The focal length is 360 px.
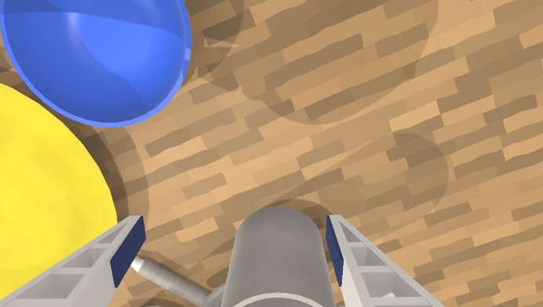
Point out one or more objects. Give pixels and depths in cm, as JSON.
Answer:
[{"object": "mug", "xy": [269, 270], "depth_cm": 19.3}, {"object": "bowl", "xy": [97, 43], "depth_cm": 23.0}, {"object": "marker", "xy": [171, 282], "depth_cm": 27.7}, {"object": "plate", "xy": [7, 192], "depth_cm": 26.3}]

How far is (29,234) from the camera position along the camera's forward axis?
10.79 inches

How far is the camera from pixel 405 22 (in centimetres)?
22.7

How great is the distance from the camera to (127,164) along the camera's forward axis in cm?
25.9

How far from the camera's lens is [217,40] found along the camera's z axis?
0.761 feet

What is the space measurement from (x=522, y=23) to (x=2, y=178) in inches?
14.52

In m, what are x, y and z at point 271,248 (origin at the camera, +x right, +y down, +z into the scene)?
(0.000, 0.058, 0.213)

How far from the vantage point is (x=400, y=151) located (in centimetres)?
25.3

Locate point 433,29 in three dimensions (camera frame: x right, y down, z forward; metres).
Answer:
(0.102, -0.078, 0.228)

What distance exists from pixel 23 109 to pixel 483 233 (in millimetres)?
337

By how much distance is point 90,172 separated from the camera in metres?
0.24

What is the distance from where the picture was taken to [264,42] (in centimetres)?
23.2

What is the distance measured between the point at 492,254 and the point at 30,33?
35.6 centimetres

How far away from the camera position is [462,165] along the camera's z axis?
0.26m
